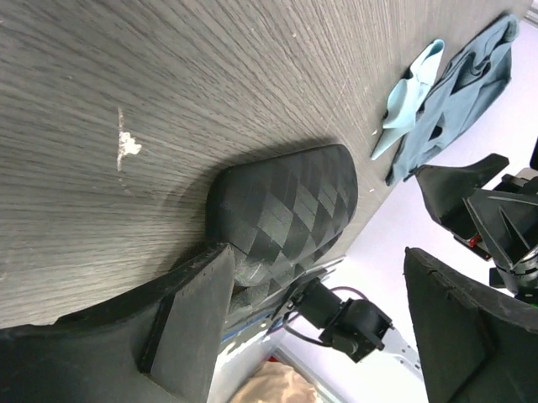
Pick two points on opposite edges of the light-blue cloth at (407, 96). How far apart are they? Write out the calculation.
True span ≈ 12.3 cm
Edge pixels: (381, 154), (433, 41)
Apparent span = √((433 − 381)² + (154 − 41)²) = 124 px
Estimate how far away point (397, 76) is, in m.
0.301
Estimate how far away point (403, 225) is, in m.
0.872
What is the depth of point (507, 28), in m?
0.647
